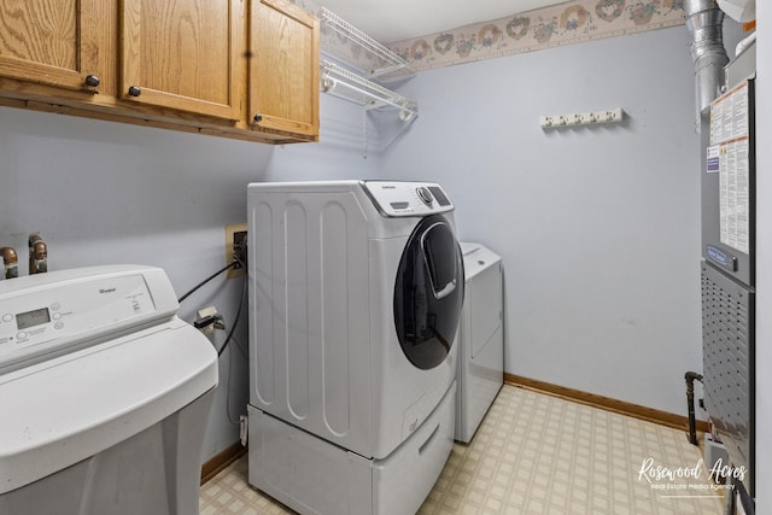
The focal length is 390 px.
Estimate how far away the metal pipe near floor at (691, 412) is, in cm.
203.3
